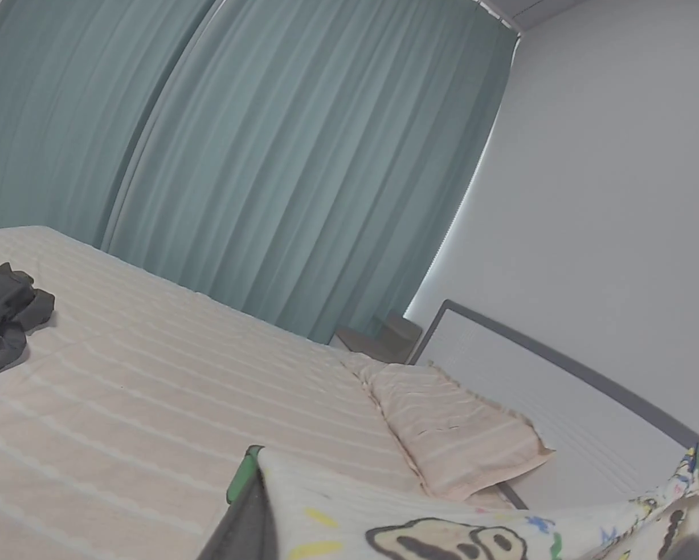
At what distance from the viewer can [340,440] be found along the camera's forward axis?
650 mm

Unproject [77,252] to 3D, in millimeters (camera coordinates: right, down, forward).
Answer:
(-1059, -140, 855)

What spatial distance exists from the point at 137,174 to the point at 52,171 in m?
0.557

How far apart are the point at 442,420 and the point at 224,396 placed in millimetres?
639

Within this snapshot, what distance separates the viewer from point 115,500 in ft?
0.734

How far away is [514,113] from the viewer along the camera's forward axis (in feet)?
5.235

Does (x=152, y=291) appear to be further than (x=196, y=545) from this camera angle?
Yes

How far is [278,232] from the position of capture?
4.931 feet

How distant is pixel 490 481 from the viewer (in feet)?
2.152

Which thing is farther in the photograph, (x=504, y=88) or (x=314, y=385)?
(x=504, y=88)

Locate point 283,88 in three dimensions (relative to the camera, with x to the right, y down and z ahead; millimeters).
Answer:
(-292, -1000, 1369)

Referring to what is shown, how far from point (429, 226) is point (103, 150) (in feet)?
6.103

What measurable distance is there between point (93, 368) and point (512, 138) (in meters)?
2.062

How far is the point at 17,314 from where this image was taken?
33.1cm

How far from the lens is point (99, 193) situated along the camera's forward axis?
115.7cm

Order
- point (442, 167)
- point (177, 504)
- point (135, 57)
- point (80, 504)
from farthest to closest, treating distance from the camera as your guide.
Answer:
point (442, 167)
point (135, 57)
point (177, 504)
point (80, 504)

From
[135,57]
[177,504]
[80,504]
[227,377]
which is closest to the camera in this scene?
[80,504]

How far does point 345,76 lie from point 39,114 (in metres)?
1.725

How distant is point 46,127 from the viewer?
98.3cm

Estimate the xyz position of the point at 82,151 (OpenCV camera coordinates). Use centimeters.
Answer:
(-134.0, -73.2, 108.9)

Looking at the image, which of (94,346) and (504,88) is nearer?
(94,346)

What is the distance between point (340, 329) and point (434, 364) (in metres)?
0.621

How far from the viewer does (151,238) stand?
128.8 centimetres
